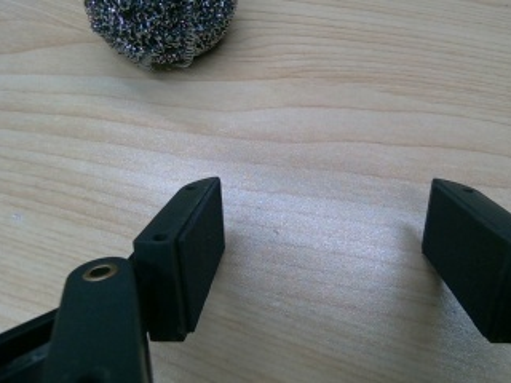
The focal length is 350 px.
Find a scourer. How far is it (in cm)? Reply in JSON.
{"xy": [160, 27], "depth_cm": 12.1}
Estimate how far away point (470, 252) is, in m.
0.07
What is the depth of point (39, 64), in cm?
14.4
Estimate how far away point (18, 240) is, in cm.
10.9
